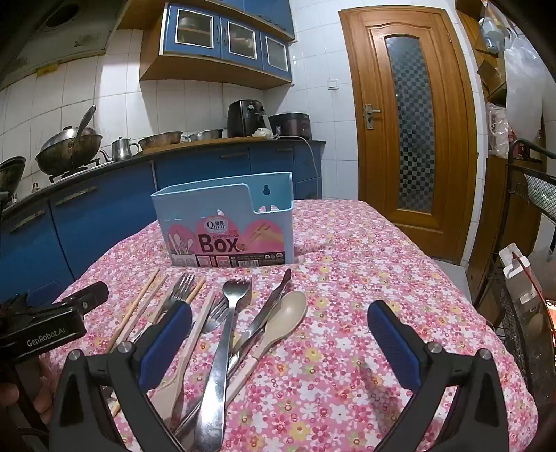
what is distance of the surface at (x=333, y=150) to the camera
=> roughly 145.9cm
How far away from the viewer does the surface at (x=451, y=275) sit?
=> roughly 106.4cm
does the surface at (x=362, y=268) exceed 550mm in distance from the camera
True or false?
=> false
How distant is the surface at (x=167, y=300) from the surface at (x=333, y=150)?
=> roughly 155.2cm
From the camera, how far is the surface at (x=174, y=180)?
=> roughly 67.8cm
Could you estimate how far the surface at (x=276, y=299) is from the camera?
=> roughly 19.5cm
